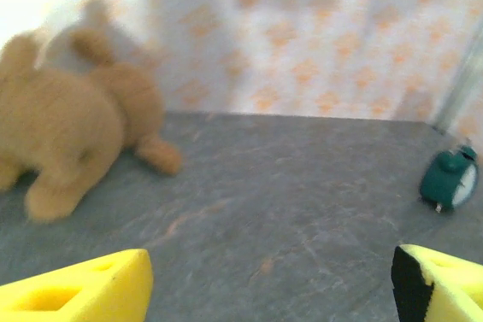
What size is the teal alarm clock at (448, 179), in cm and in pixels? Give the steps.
Physical span ≈ 9.6 cm
Edges: (419, 190), (477, 169)
Apparent span = √((477 − 419)² + (190 − 169)²) = 62 px
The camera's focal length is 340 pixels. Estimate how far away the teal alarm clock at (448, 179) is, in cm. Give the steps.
Distance = focal length × physical span / apparent span = 340 × 9.6 / 62 = 52.6 cm
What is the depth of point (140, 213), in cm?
38.4
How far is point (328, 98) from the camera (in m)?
0.712
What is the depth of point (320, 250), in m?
0.400
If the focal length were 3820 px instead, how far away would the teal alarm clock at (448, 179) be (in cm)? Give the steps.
Distance = focal length × physical span / apparent span = 3820 × 9.6 / 62 = 591.5 cm
